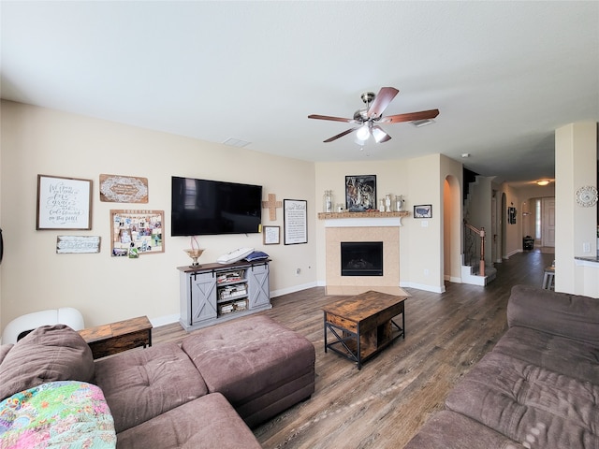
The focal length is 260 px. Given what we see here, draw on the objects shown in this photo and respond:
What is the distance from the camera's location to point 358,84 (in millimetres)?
2287

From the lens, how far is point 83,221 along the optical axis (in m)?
2.89

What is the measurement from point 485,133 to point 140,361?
467cm

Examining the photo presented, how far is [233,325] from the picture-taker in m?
2.20

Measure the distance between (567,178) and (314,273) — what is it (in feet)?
13.2

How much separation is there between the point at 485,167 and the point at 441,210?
2256mm

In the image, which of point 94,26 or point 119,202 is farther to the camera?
point 119,202

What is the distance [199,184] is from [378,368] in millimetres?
3154

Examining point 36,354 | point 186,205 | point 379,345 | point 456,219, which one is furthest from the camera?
point 456,219

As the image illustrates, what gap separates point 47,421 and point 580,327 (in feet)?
10.2

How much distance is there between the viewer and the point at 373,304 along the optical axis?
2.71 meters

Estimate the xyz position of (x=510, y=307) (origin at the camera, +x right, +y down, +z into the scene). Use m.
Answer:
(1.86, 0.73, 2.27)

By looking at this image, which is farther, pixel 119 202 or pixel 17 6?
pixel 119 202

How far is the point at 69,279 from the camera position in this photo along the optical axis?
112 inches

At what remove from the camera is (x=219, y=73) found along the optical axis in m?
2.14

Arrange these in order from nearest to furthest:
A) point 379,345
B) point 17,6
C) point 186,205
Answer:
point 17,6
point 379,345
point 186,205

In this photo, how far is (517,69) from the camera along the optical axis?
2.09m

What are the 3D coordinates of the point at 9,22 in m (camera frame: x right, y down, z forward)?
(-1.79, -1.25, 1.59)

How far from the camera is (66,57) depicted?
1.92 metres

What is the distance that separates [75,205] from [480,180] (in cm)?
877

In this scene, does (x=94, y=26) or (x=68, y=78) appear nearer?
(x=94, y=26)

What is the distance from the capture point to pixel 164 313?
3.46 m

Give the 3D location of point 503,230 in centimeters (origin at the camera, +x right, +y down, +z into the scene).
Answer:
(668, 20, 843)
